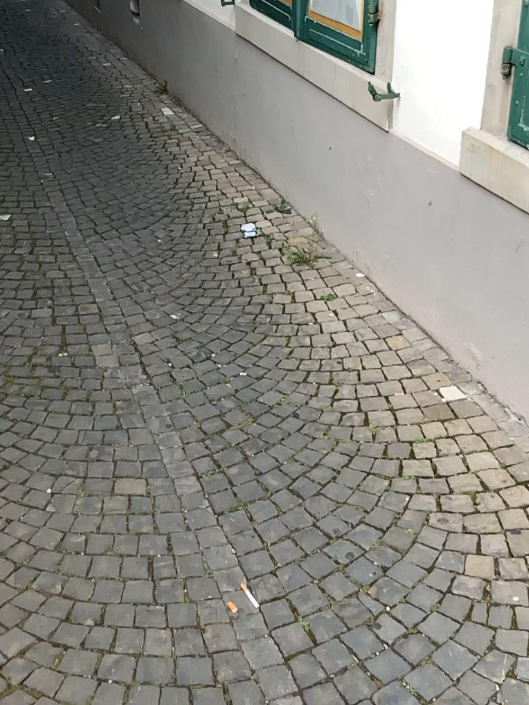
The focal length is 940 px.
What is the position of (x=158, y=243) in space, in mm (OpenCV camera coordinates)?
(-491, -503, 4311)

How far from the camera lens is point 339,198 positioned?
13.1ft

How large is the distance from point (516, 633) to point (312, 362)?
131cm

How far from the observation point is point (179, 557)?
2.50 metres

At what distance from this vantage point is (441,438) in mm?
2901

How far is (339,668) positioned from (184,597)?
0.42m

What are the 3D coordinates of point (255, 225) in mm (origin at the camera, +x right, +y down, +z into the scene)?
(-42, -593, 4387)

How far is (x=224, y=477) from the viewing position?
280 cm

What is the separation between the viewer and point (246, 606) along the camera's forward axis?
7.70ft

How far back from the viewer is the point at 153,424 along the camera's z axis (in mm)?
3041

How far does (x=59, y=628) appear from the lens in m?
2.24

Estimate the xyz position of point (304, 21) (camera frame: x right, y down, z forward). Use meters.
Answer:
(0.17, -1.42, 3.98)

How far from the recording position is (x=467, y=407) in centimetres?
303

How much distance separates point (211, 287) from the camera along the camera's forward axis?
3.90 m

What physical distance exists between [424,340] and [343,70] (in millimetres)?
1145
